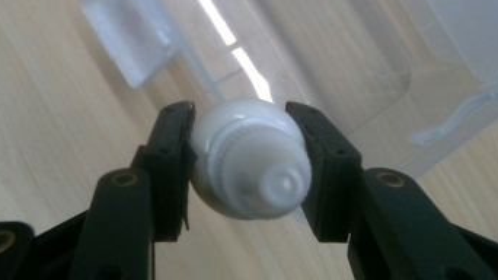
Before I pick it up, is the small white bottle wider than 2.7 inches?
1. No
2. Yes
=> 1
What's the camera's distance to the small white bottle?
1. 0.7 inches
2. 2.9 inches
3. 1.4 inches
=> 2
